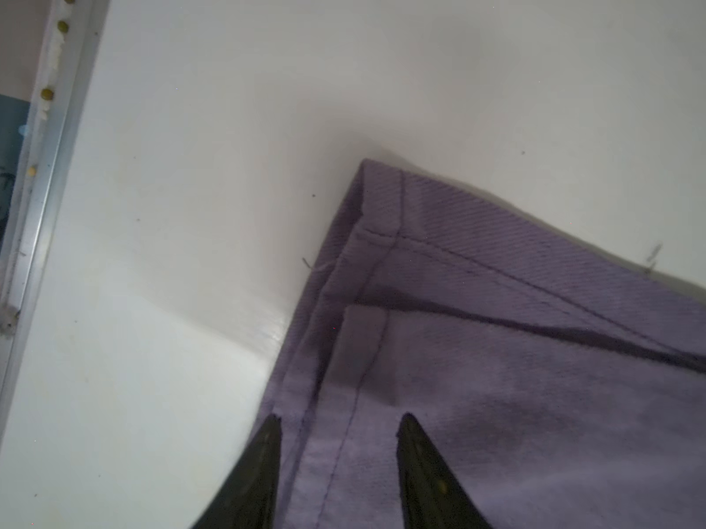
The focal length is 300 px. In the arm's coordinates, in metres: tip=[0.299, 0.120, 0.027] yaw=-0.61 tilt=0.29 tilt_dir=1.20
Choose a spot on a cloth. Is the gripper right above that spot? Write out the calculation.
Cloth: pixel (578, 386)
Going straight down, the gripper lands at: (339, 402)
Error right in the image ≈ 0.080 m
Error up in the image ≈ 0.010 m
Image right, in the arm's axes = (cos(yaw), sin(yaw)) = (cos(-0.61), sin(-0.61)) = (0.820, -0.573)
Image up, in the arm's axes = (-sin(yaw), cos(yaw)) = (0.573, 0.820)
Move = error right × image right + error up × image up = 0.080 × (0.820, -0.573) + 0.010 × (0.573, 0.820) = (0.071, -0.038) m
New position = tip + move = (0.299, 0.120) + (0.071, -0.038) = (0.370, 0.082) m
Length of the move = √(0.071² + (-0.038)²) = 0.081 m
Lined up (within 0.02 m)? 0.081 ≥ 0.02, so no
